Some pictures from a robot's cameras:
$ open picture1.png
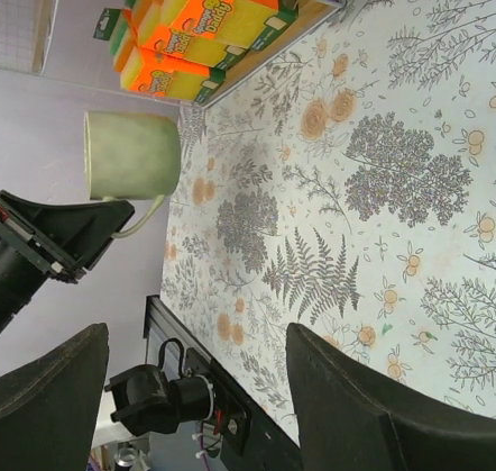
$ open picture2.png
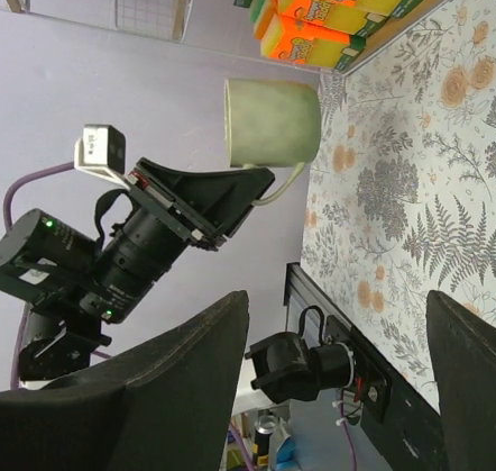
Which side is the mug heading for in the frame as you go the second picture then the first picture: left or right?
left
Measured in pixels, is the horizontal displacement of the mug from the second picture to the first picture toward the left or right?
left
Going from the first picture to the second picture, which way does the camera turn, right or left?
left
